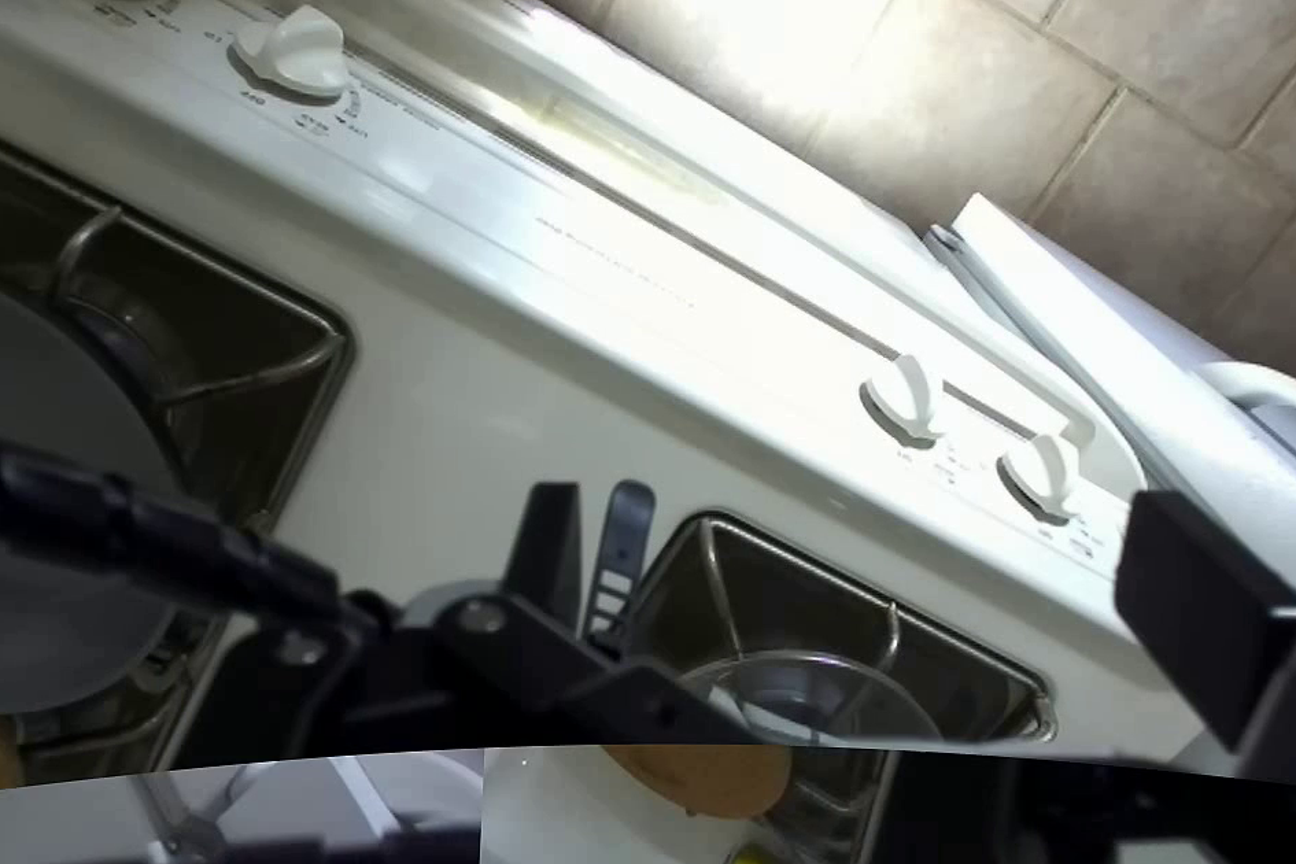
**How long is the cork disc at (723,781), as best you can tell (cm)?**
1.2 centimetres

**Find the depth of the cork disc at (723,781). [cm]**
8.3 centimetres

